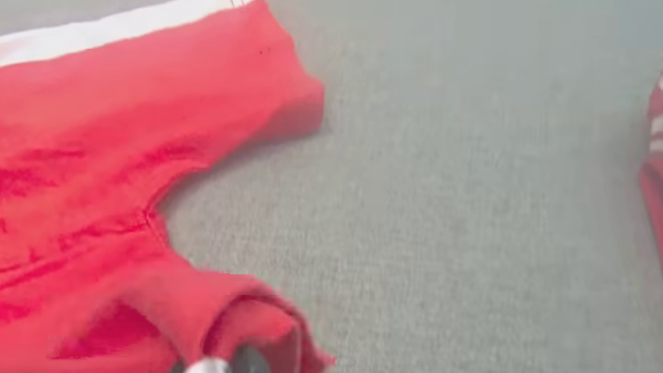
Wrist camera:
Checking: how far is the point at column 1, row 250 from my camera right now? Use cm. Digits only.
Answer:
24.6
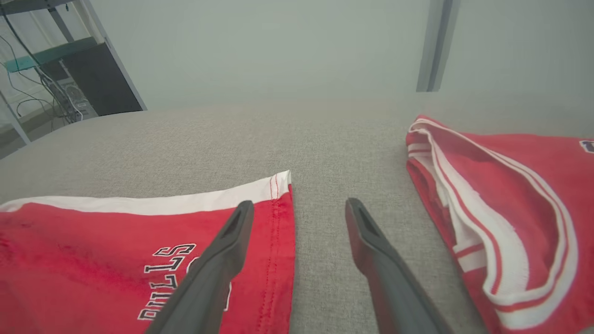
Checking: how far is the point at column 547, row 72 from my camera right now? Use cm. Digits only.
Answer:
54.6
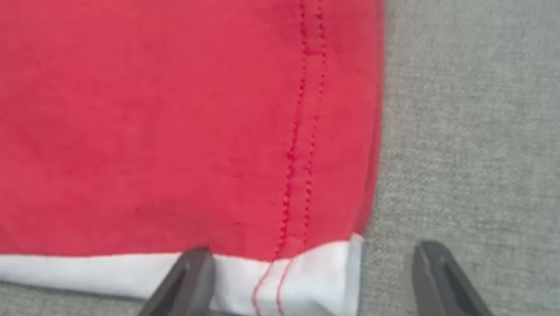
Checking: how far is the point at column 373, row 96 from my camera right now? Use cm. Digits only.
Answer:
11.8
